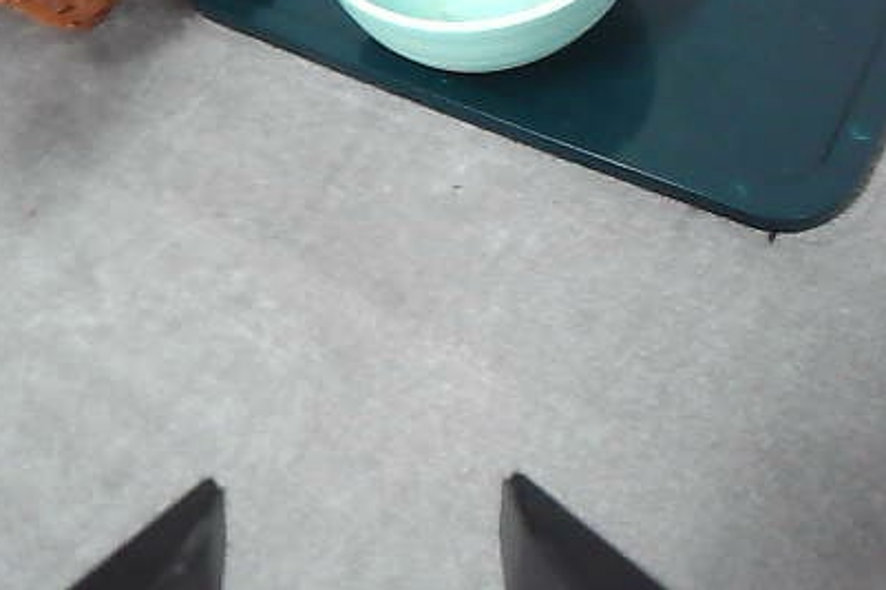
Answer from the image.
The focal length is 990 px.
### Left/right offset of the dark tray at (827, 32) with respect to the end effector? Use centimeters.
right by 15.9

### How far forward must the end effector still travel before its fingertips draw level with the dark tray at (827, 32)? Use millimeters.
242

